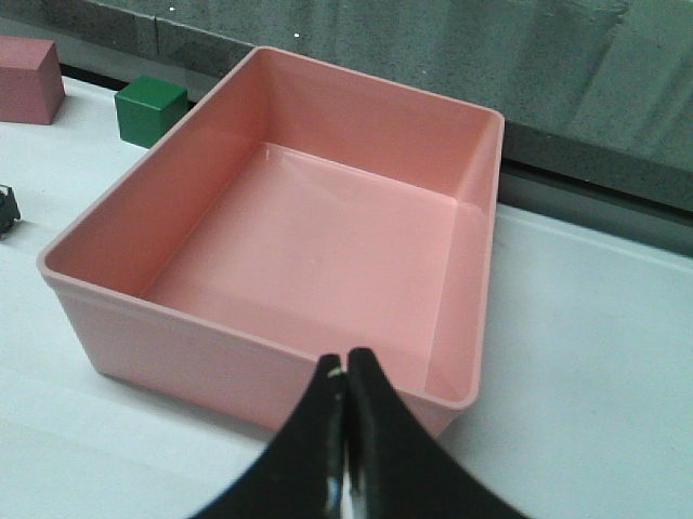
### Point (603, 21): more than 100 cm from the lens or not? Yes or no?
no

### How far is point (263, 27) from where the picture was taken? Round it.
54 cm

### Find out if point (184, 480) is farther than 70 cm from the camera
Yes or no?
no

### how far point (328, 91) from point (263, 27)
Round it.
11 cm

